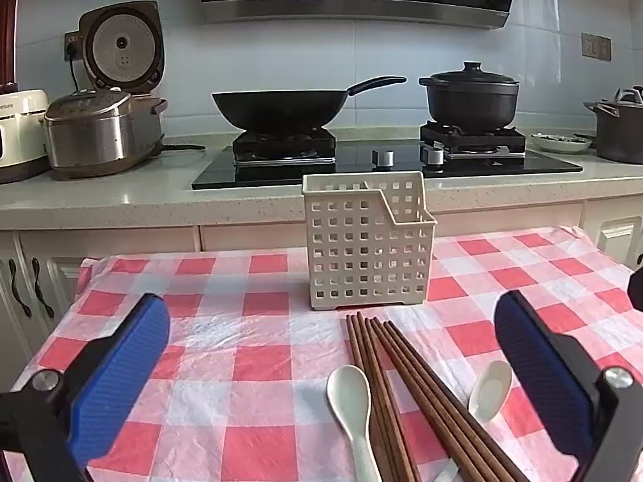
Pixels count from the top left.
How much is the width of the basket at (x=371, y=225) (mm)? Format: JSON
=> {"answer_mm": 143}
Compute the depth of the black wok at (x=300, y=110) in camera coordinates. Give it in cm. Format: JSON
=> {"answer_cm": 78.5}
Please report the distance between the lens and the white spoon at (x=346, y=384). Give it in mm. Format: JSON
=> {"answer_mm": 311}
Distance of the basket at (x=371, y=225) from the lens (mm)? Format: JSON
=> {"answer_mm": 429}
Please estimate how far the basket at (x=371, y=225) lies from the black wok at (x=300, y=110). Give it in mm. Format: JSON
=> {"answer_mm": 420}
